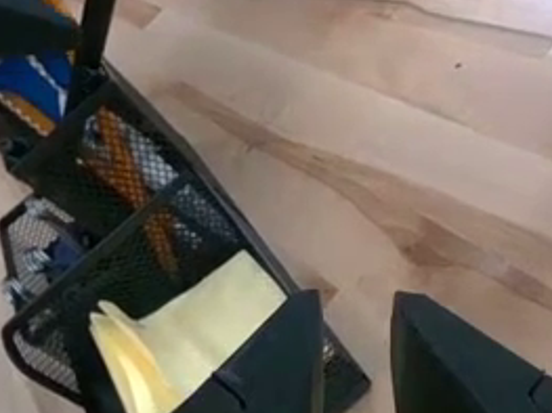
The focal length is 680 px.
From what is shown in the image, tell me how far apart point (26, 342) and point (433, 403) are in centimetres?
23.4

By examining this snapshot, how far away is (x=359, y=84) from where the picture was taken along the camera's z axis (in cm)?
34.3

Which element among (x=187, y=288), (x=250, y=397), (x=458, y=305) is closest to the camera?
(x=250, y=397)

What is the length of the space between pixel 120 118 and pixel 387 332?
131 mm

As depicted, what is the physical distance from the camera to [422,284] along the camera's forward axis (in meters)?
0.253

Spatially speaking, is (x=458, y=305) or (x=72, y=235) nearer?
(x=458, y=305)

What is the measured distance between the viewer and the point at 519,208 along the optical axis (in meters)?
0.251

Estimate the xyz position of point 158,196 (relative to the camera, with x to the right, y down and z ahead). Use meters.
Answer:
(-0.047, -0.004, 0.277)

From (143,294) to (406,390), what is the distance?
0.212 meters

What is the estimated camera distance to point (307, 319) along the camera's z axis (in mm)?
93

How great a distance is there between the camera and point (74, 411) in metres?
0.310

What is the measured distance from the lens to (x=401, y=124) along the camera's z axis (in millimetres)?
311

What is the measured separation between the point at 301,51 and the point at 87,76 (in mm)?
160

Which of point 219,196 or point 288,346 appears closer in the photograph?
point 288,346

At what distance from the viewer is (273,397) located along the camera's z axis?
0.231 feet

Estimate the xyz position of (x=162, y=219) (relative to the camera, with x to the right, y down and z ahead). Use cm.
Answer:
(-4.6, 0.5, 28.3)

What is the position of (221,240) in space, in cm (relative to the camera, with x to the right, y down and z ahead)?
(-2.3, 1.4, 29.8)

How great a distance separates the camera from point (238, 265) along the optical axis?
0.969 ft

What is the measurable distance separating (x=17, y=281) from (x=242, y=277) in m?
0.099

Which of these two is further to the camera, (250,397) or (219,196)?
(219,196)

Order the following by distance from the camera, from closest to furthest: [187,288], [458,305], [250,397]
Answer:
1. [250,397]
2. [458,305]
3. [187,288]

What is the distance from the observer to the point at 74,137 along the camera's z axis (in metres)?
0.266

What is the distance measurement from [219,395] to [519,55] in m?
0.268
